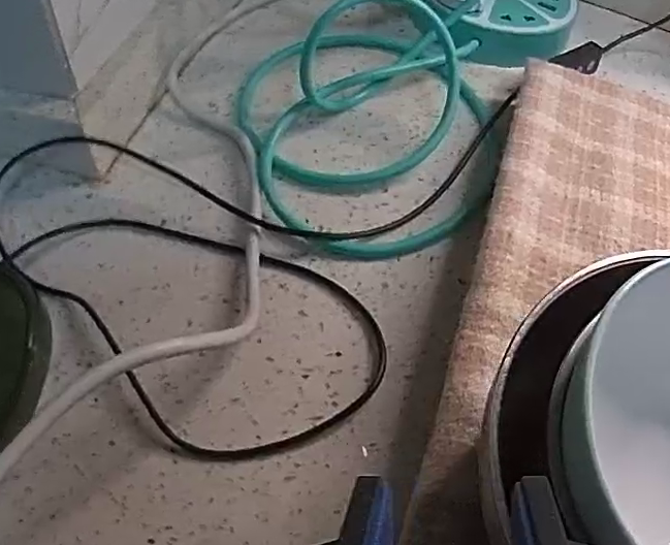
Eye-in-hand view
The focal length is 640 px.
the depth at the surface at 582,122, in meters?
0.326
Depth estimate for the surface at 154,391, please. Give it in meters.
0.276
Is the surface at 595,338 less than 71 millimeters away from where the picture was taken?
No
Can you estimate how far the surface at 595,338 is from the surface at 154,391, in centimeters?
19.7
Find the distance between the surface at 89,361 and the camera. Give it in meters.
0.283
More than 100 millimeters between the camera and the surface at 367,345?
Yes
